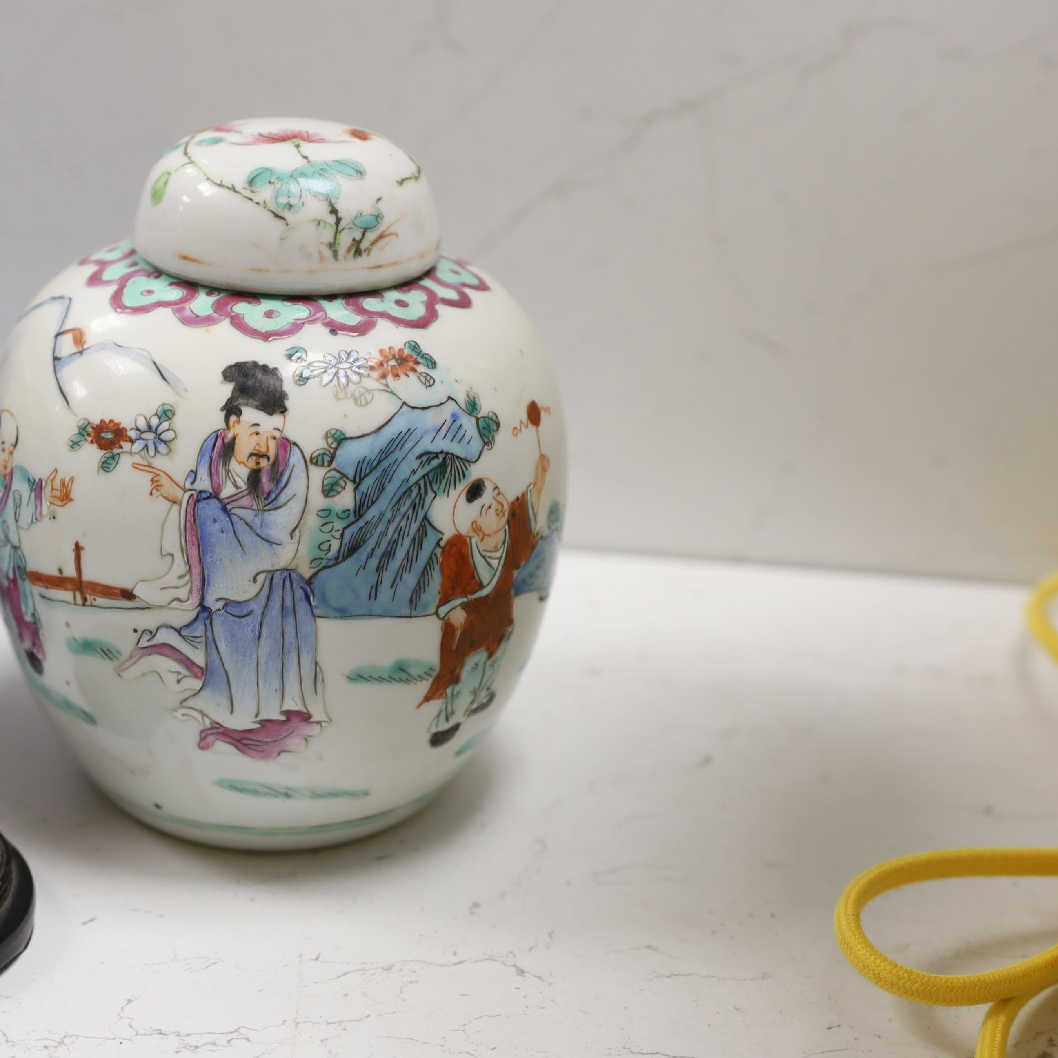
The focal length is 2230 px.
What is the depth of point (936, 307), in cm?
80.1
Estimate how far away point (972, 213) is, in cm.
77.9
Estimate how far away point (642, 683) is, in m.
0.743
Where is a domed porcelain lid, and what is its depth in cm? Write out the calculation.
Location: (287, 210)
Edges: (141, 203), (436, 213)
Size in the image = √((436 - 141)² + (213 - 203)²) = 295 px
True size ≈ 7.6 cm
Depth = focal length · true size / size in the image = 2230 · 7.6 / 295 = 57.5 cm
